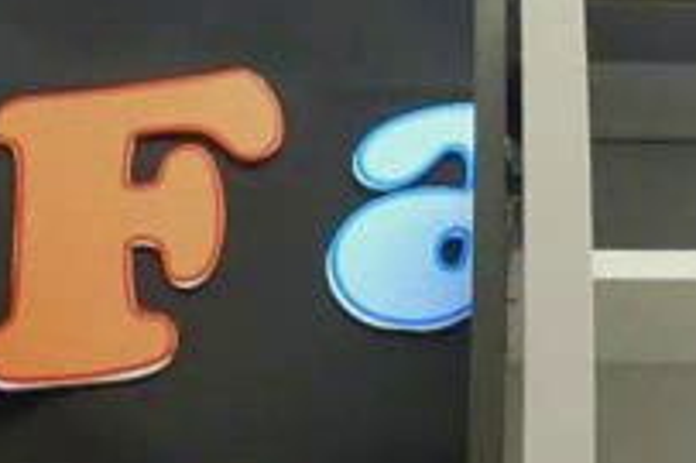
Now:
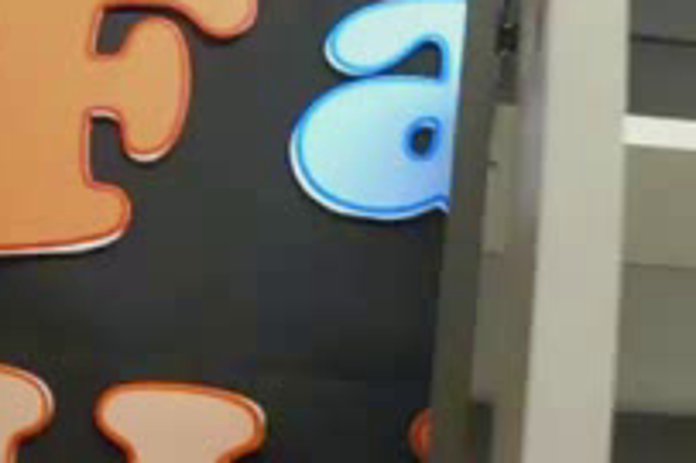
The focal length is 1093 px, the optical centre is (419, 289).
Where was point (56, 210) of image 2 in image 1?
[105, 340]
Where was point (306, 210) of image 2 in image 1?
[345, 326]
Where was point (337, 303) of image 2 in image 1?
[379, 415]
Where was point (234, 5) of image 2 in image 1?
[261, 127]
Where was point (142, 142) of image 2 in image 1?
[183, 269]
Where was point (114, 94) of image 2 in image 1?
[153, 223]
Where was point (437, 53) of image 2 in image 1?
[458, 163]
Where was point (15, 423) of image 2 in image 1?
out of view
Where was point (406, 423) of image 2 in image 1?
out of view
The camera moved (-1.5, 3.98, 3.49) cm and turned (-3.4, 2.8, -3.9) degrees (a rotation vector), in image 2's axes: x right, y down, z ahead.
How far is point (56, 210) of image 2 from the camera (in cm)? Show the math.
Match in image 1: (105, 340)
Lens distortion: too large to triangulate
Depth by eye ≈ 75.0 cm
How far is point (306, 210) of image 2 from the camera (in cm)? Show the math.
Match in image 1: (345, 326)
Lens distortion: too large to triangulate
Depth by eye ≈ 75.1 cm
